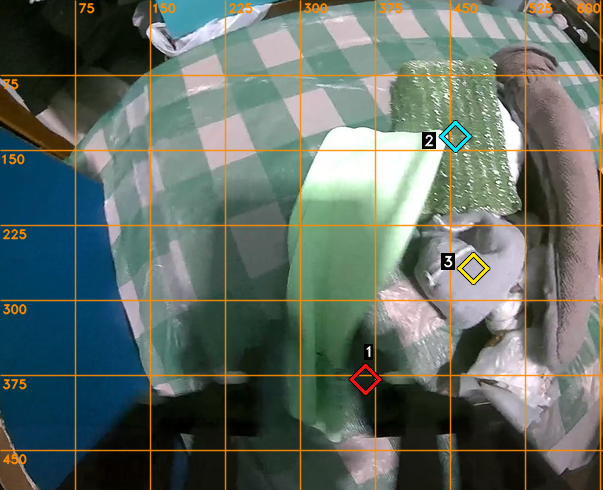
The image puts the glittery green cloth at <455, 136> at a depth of 4.7 inches.
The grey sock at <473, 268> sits 3.9 inches from the camera.
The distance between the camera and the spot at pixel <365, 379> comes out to 3.2 inches.
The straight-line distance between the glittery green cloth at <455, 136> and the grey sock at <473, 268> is 2.9 inches.
